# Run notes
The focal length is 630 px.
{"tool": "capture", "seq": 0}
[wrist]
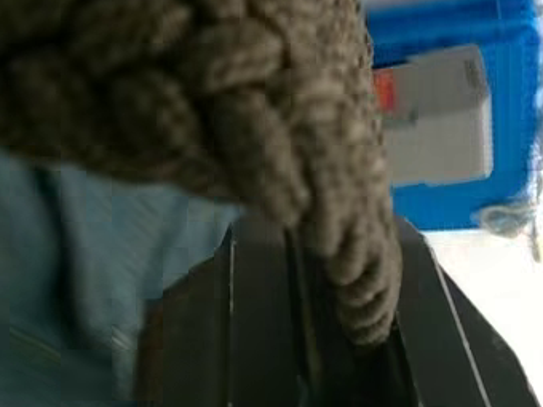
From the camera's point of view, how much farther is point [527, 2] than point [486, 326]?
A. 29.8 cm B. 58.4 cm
B
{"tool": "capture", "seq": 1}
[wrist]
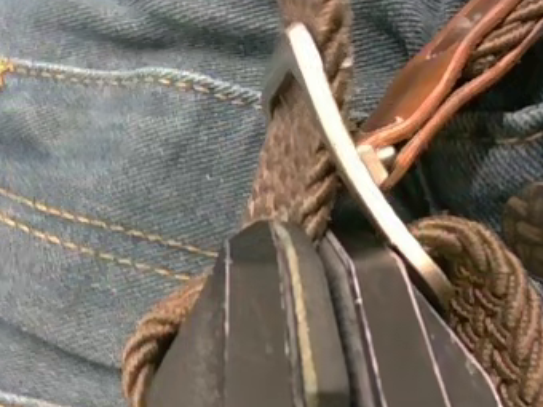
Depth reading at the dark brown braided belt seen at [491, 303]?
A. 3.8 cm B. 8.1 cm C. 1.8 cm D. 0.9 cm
B
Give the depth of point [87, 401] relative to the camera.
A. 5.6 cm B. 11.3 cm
B
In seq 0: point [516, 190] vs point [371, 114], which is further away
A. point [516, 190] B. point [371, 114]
A
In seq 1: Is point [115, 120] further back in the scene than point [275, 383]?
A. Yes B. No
A
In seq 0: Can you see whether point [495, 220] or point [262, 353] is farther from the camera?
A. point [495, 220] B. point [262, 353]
A
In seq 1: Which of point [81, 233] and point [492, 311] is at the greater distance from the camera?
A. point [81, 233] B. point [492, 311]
A
